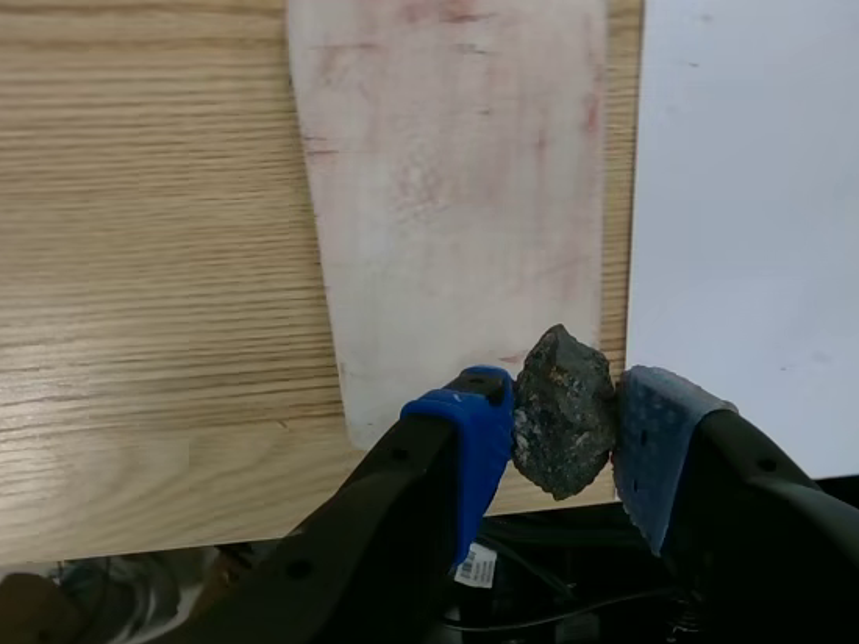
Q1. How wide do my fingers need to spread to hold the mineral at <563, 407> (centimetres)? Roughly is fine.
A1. 2 cm

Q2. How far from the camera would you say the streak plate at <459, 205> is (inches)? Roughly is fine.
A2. 5 in

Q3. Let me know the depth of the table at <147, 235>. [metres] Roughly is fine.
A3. 0.13 m

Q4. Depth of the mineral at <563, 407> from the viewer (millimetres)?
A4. 128 mm

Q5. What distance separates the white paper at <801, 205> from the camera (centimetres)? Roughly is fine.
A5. 15 cm

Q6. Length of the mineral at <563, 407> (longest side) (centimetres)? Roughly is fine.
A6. 4 cm

